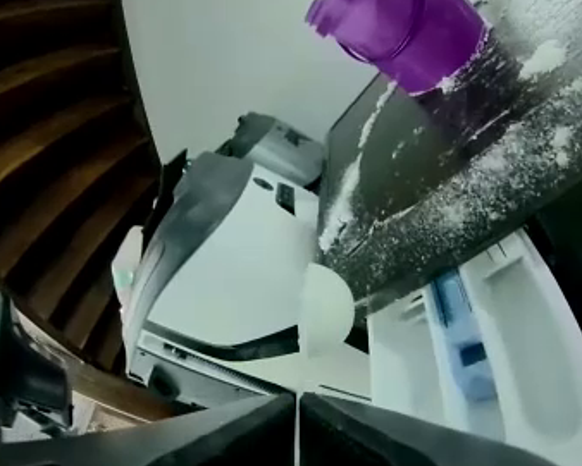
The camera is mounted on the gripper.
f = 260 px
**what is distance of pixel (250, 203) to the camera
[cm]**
about 52.9 centimeters

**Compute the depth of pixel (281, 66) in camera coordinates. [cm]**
about 135.0 centimeters

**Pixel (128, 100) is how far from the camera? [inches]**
about 52.4 inches

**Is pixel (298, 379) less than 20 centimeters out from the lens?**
no

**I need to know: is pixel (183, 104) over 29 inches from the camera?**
yes

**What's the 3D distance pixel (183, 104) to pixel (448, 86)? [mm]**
about 1614 millimeters

